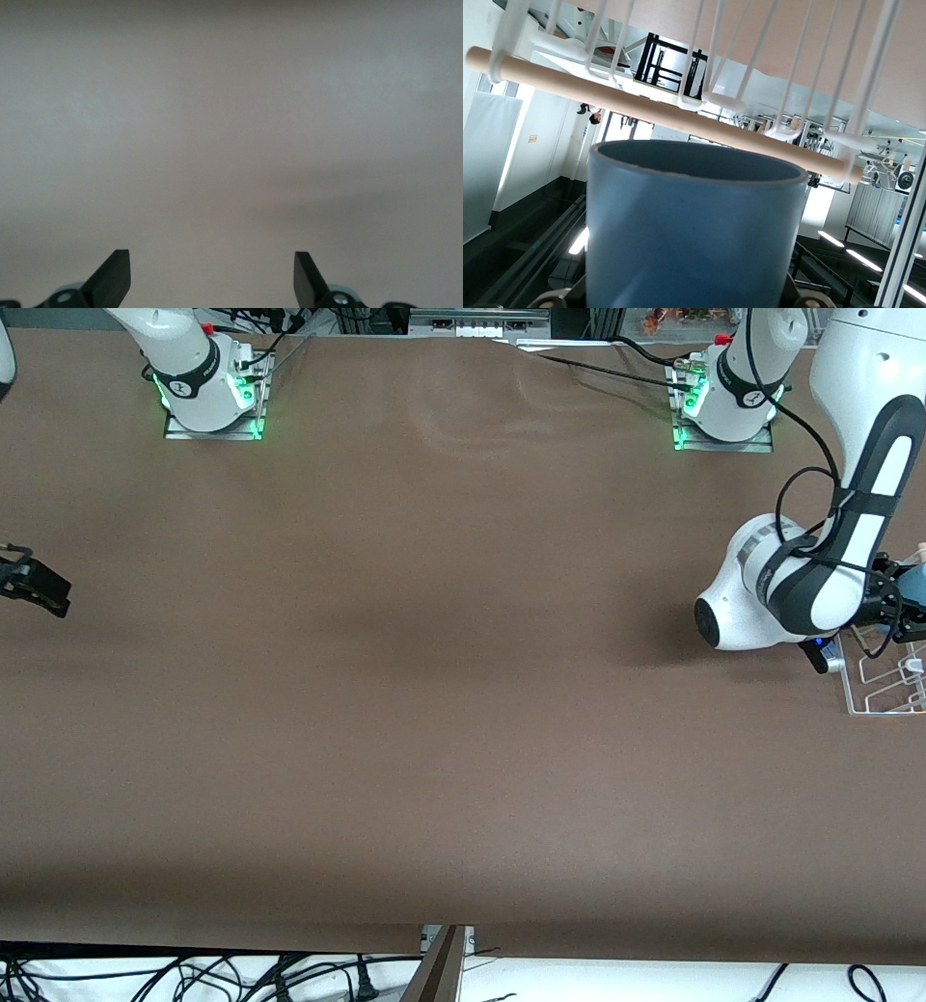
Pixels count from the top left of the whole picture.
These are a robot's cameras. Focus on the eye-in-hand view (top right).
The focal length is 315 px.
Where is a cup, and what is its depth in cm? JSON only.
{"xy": [692, 247], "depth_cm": 8.0}
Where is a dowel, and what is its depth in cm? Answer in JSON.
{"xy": [652, 111], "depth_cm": 18.4}
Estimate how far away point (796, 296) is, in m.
0.11
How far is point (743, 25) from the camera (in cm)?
44.7
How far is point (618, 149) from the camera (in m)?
0.11
